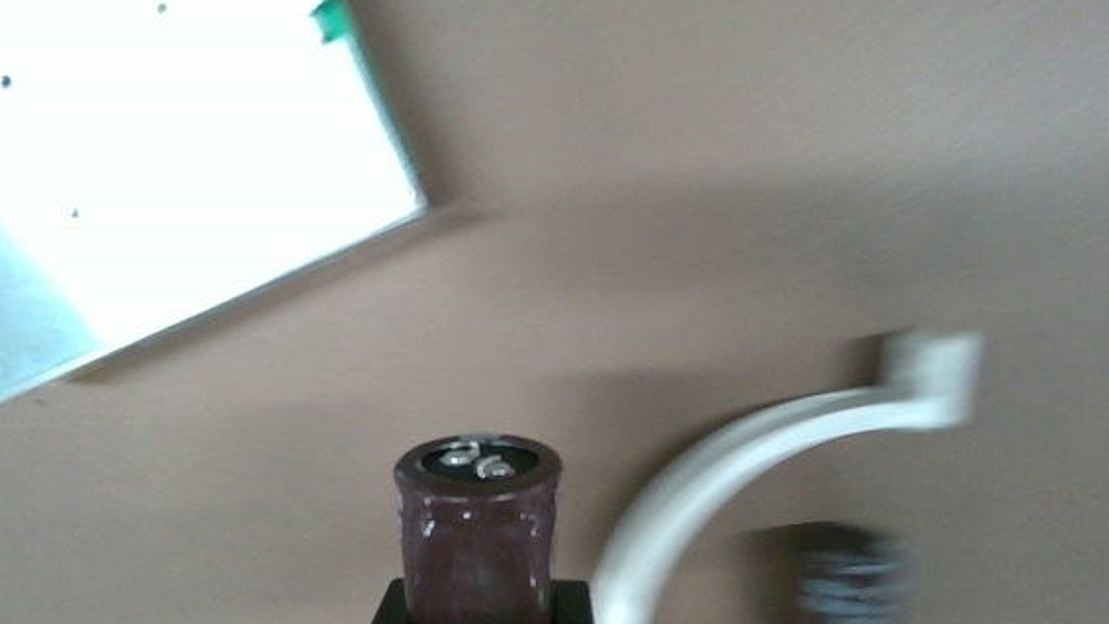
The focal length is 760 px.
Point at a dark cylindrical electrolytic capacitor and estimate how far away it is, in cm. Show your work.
Position in the image: (478, 609)
Edges: (409, 617), (550, 617)
Apparent size = 550 - 409 = 141 px
Physical size ~ 2.5 cm
Depth = focal length * physical size / apparent size = 760 * 2.5 / 141 = 13.5 cm
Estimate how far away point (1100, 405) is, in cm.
23.2
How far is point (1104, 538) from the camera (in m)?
0.241
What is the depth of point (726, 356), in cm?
22.9
